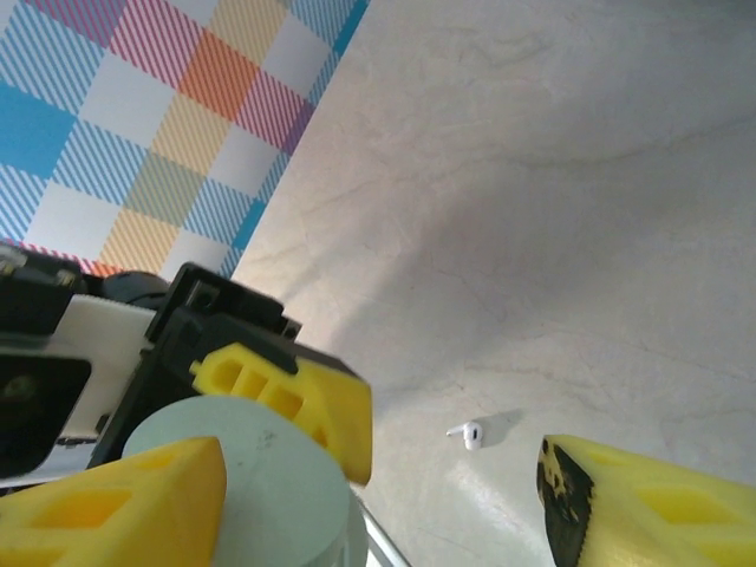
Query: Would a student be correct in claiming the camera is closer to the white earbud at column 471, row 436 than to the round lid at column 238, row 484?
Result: No
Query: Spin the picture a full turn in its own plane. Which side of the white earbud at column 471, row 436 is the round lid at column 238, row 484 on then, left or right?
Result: Left
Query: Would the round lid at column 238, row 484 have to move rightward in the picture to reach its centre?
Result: Yes
